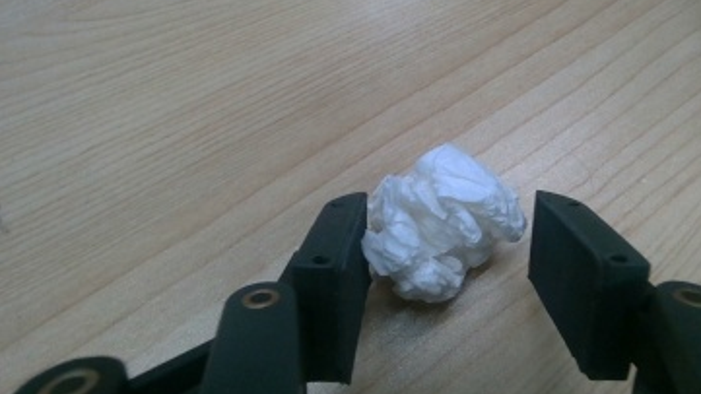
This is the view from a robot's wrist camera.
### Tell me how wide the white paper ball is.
approx. 1.2 inches

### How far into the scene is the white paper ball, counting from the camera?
approx. 3.4 inches

